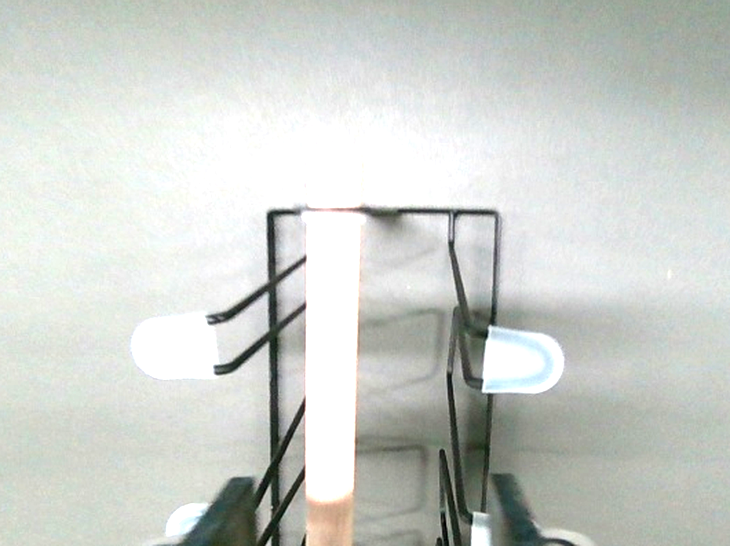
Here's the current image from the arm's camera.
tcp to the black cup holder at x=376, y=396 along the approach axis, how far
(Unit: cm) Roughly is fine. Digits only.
16
